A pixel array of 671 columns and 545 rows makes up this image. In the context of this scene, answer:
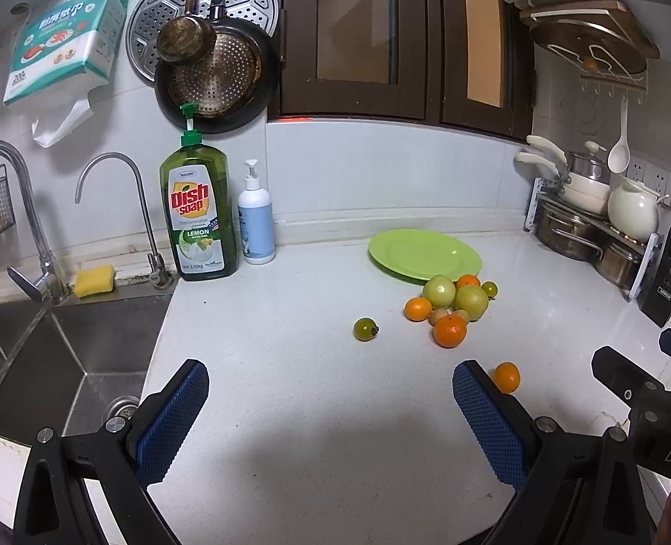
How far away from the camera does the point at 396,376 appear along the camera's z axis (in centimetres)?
31.2

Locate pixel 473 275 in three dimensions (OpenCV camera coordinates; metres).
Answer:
(0.222, 0.004, 0.438)

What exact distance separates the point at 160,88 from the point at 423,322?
0.580 meters

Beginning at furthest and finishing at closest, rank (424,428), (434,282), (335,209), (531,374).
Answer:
(335,209) > (434,282) > (531,374) > (424,428)

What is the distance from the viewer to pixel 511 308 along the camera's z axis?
1.393ft

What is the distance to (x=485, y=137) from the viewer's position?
24.48 inches

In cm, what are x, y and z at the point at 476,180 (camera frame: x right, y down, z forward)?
(35.8, -23.5, 66.5)

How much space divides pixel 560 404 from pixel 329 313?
13.18 inches

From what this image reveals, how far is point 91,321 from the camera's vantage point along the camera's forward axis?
0.447 metres

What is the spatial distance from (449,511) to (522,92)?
38.55 inches

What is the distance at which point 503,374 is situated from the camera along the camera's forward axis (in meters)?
0.275

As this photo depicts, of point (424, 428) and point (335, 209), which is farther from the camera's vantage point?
point (335, 209)

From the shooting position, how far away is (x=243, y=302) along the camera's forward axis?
1.412 ft

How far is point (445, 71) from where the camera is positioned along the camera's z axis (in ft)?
1.869

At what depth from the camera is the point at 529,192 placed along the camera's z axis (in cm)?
72.4

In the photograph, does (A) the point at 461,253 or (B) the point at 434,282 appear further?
(A) the point at 461,253

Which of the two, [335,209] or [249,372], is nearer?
[249,372]

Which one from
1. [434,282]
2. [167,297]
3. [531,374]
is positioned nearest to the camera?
[531,374]

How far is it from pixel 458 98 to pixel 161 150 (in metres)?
0.692

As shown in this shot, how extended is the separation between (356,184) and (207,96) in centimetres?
34.8

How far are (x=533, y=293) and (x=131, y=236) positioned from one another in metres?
0.811

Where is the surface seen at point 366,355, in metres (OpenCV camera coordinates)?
(0.037, 0.098, 0.342)

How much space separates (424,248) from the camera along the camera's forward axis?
0.596m
